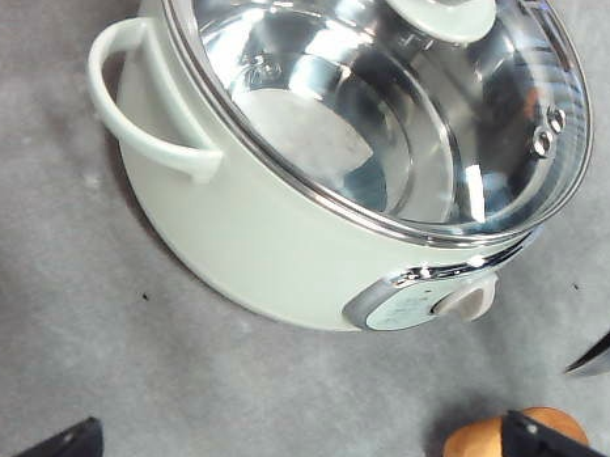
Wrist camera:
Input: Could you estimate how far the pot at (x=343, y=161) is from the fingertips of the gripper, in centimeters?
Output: about 32.2cm
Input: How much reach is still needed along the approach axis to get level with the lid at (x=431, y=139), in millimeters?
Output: about 312mm
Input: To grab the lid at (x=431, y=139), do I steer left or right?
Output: right
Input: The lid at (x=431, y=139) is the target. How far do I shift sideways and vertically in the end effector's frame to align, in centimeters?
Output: 8.8cm to the right / 4.1cm up
